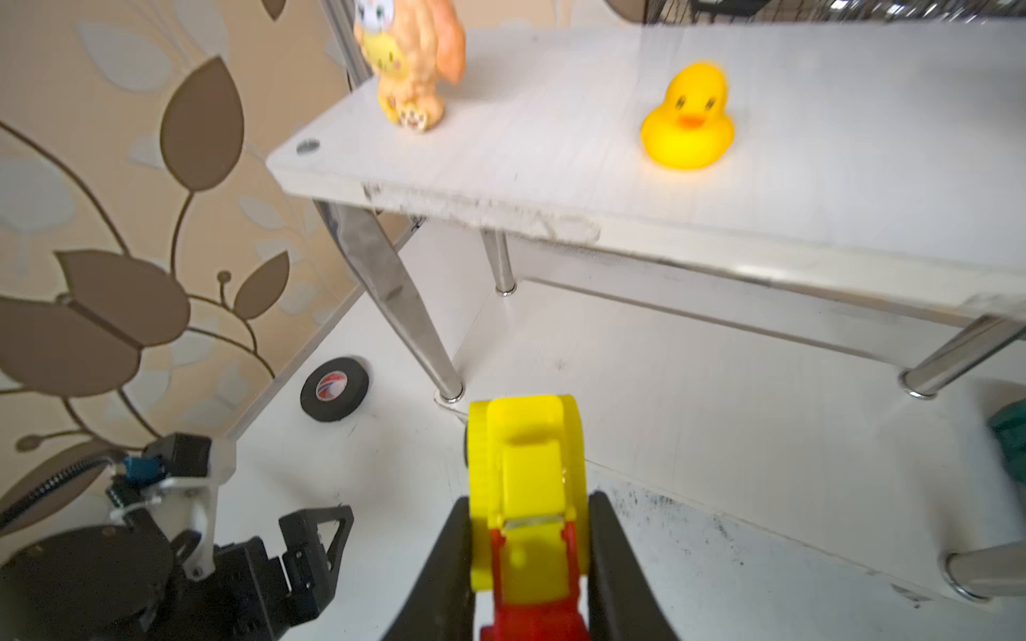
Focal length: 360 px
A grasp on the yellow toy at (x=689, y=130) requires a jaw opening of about 3 cm.
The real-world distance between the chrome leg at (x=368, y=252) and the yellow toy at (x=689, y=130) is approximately 21 cm.
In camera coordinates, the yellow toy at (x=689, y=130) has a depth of 14 cm.
